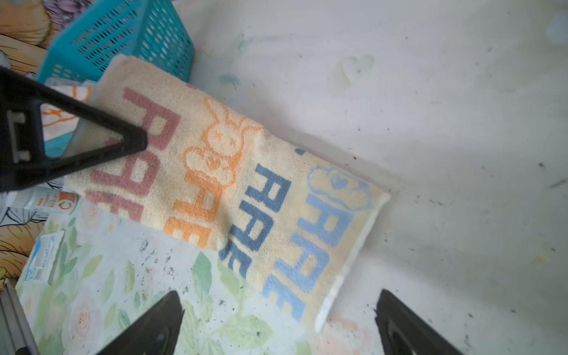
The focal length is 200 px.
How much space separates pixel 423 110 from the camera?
0.181 m

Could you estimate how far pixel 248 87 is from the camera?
0.934 ft

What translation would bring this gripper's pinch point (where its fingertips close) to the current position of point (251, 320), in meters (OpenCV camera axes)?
(-0.026, 0.074, 0.106)

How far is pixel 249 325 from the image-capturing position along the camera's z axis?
0.655ft

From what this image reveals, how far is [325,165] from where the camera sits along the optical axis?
0.178 m

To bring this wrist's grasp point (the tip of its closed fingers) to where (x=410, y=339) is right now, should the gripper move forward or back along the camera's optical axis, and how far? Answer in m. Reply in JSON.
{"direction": "back", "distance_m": 0.025}

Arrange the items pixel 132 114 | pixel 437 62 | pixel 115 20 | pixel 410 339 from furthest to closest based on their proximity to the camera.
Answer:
1. pixel 115 20
2. pixel 437 62
3. pixel 132 114
4. pixel 410 339

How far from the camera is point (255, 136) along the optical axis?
0.638 ft

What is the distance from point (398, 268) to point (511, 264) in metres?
0.068

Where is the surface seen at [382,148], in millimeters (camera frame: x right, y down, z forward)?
(99, -35, 188)

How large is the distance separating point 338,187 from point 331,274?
6.7 cm

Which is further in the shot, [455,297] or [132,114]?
[132,114]

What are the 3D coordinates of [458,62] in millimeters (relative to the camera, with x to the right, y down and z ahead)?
(162, -106, 179)

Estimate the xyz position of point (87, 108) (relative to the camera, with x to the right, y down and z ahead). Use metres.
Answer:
(-0.132, -0.052, 0.137)

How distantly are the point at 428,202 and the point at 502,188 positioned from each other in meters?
0.046

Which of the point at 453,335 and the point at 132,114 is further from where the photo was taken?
the point at 132,114

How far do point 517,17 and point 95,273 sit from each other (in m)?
0.597

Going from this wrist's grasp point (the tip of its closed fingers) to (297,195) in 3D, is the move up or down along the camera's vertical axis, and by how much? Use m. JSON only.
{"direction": "up", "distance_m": 0.043}

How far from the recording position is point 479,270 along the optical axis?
0.141 meters

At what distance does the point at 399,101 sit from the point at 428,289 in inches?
6.11

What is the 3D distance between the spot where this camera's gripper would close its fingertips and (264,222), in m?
0.098

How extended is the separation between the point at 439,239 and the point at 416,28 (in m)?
0.196

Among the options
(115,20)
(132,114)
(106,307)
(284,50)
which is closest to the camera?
(132,114)

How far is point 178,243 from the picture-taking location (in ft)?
0.878

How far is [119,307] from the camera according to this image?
0.287 meters

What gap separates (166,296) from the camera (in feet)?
0.283

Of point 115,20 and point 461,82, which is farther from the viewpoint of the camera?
point 115,20
